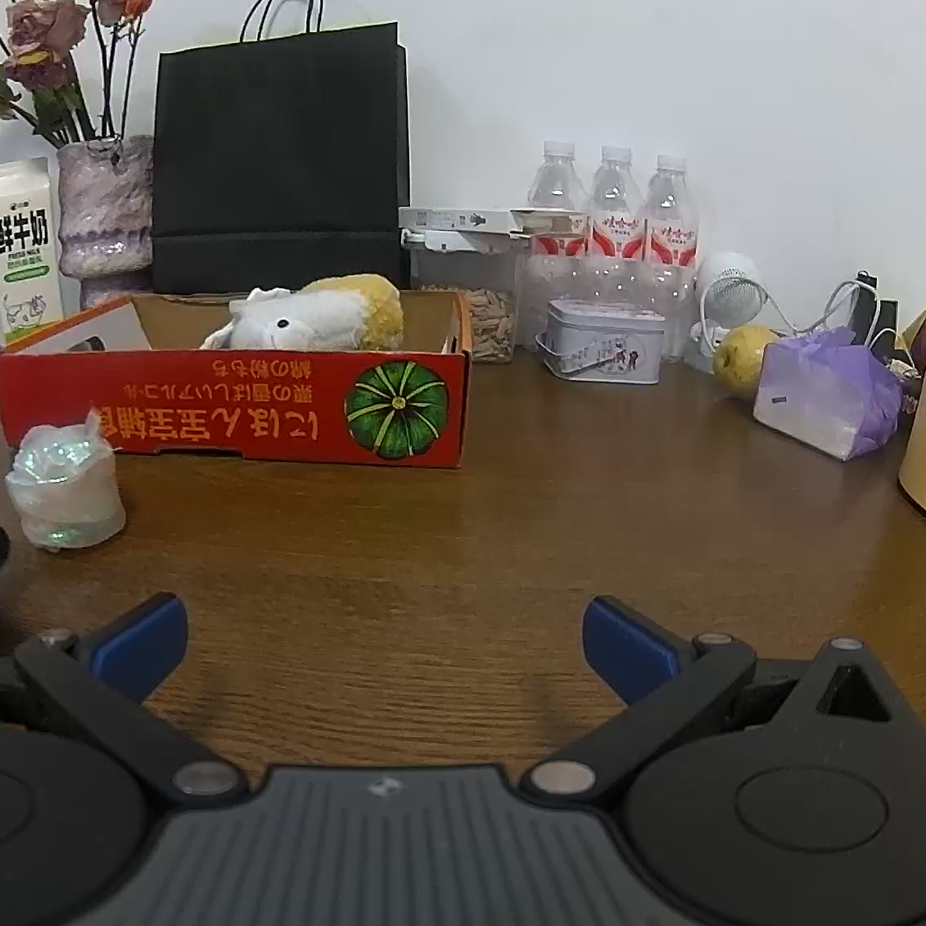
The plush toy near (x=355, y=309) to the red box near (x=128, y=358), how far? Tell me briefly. Close to 0.144m.
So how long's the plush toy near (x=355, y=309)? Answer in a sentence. It comes to about 0.110m.
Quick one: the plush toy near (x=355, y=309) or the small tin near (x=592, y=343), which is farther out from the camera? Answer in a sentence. The small tin is further away.
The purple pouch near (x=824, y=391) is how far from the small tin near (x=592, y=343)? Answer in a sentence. They're about 0.213m apart.
